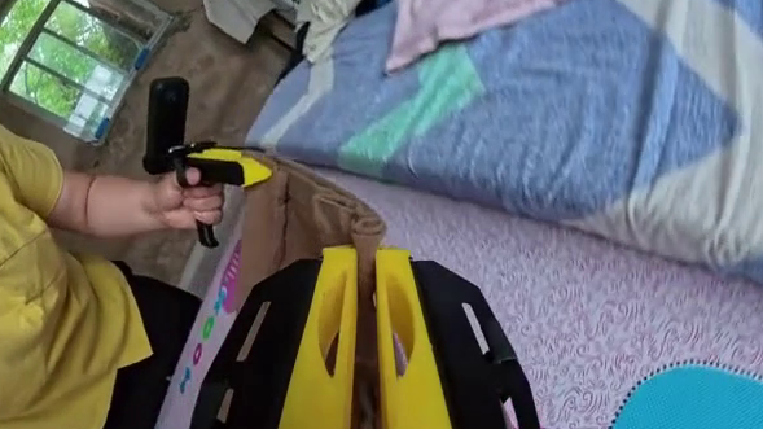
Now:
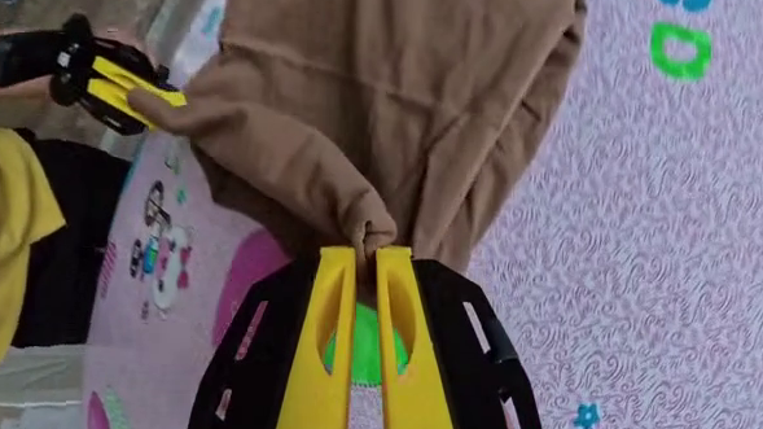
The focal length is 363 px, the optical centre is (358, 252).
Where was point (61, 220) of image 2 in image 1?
[148, 351]
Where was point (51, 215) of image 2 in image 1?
[139, 345]
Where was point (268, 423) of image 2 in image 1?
on the gripper
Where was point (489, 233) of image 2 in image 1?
out of view
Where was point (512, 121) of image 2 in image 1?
hidden
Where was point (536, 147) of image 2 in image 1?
hidden
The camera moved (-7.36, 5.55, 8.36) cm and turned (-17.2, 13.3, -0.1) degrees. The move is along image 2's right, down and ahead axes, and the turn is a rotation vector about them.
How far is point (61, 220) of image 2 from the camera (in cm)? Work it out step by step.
In image 1: (148, 351)
Lens distortion: too large to triangulate
Estimated depth ≈ 39.7 cm
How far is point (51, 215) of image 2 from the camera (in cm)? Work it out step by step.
In image 1: (139, 345)
Lens distortion: too large to triangulate
Estimated depth ≈ 38.3 cm
